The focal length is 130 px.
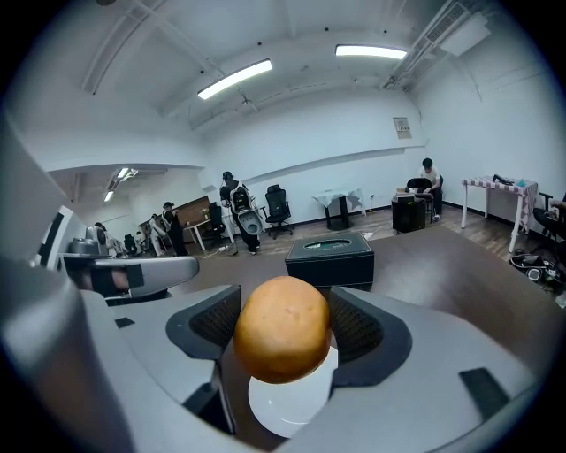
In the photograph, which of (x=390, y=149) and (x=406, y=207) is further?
(x=390, y=149)

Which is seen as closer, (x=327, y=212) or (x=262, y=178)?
(x=327, y=212)

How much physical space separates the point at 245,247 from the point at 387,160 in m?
4.07

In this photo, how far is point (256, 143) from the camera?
3.12m

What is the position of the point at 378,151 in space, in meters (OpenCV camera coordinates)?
(2.330, -1.694, 2.673)

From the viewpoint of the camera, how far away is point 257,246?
272.4cm

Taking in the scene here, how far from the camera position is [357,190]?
2.25 metres

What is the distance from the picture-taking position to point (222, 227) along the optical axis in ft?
11.72

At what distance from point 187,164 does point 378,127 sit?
4.71 m

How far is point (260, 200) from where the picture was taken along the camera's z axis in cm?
359.2

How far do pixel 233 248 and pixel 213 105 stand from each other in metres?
3.51

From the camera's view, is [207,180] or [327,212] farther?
[207,180]

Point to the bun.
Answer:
(283, 328)

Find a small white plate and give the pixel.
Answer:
(293,406)

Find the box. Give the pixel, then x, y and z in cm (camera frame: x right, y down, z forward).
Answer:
[328,258], at (10.3, 8.8, 29.5)

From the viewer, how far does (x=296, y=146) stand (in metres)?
2.99

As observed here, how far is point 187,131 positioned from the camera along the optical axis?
8.540ft

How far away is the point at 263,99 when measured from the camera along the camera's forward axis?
2411 mm

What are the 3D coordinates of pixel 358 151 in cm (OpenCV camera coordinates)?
(178.2, -164.7, 275.5)

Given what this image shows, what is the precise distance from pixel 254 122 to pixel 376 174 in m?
3.34
